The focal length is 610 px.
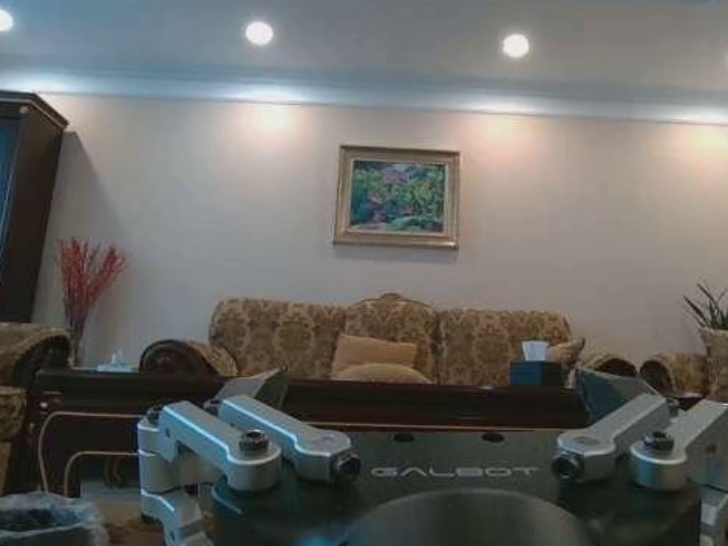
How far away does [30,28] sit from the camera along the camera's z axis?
3658 mm

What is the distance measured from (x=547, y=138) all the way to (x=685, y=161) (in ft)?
3.054

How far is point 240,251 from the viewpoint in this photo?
3771 mm

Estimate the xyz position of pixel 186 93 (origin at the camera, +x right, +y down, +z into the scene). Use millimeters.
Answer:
(-1162, -1183, 3984)

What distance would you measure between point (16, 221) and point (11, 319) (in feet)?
1.801

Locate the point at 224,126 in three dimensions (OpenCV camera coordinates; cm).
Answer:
(-89.6, -95.8, 393.6)

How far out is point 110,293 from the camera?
372.9cm

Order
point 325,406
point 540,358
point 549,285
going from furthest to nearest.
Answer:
point 549,285
point 540,358
point 325,406

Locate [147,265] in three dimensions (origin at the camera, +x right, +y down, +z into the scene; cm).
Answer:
(-130.8, -5.3, 376.3)

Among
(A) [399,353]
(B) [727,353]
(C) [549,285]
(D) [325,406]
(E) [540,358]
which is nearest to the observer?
(D) [325,406]

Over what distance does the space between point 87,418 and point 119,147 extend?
277.8 centimetres

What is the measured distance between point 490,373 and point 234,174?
2.006 m

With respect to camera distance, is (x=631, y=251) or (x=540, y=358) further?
(x=631, y=251)

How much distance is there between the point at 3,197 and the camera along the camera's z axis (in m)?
3.457

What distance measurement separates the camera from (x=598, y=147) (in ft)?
12.659

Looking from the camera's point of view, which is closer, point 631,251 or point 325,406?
point 325,406

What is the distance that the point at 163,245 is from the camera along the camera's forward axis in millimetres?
3787

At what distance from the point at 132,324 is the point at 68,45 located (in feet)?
5.908

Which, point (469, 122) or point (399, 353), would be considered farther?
point (469, 122)

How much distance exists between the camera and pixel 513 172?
12.582 feet

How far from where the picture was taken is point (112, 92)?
13.114 ft

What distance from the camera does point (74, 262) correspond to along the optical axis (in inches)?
140.15

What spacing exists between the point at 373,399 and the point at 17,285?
2866mm
